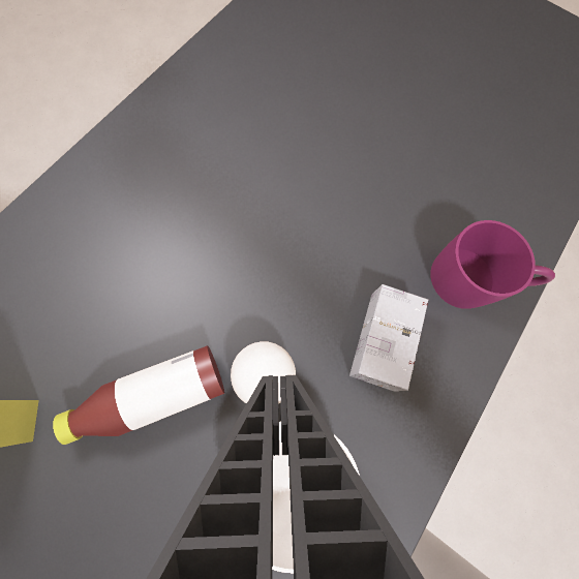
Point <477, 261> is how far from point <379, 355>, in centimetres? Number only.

19.5

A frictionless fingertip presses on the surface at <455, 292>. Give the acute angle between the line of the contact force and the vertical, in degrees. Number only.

87

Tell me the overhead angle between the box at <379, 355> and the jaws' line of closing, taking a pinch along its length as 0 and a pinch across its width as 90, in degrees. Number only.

70

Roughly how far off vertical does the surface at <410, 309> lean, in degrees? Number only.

90

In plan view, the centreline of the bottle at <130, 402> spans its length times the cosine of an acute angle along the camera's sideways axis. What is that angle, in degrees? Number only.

22

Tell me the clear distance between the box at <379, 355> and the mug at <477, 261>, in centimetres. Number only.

3.4

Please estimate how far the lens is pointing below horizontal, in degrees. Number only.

73

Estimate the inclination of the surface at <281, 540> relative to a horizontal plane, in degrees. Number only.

83

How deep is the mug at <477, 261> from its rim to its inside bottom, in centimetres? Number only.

6.6

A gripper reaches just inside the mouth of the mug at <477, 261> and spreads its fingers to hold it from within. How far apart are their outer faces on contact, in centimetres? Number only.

8.1

